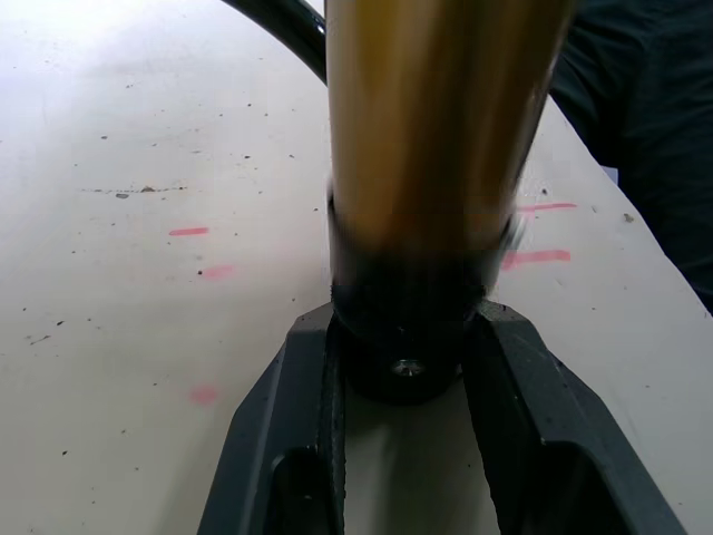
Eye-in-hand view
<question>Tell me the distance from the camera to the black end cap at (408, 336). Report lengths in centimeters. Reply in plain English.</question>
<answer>7.3 cm, roughly.</answer>
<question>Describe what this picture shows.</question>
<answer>A dark two-fingered gripper is around the black end of a golden-brown cylinder above a speckled white surface with pinkish-red marks.</answer>
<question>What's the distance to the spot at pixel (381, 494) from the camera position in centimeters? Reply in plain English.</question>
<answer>Around 8.4 cm.</answer>
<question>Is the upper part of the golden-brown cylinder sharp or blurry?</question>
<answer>Blurry</answer>
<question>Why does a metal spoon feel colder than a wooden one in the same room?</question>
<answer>Metal conducts heat away from your hand faster than wood does.</answer>
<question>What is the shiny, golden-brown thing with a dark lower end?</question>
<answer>It is a cylindrical object, like a tube or handle, with a glossy golden-brown body and a black end.</answer>
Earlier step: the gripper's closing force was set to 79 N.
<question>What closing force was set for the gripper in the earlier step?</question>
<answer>79 N</answer>
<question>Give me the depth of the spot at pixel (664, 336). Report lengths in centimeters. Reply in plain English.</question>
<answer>10.8 cm, roughly.</answer>
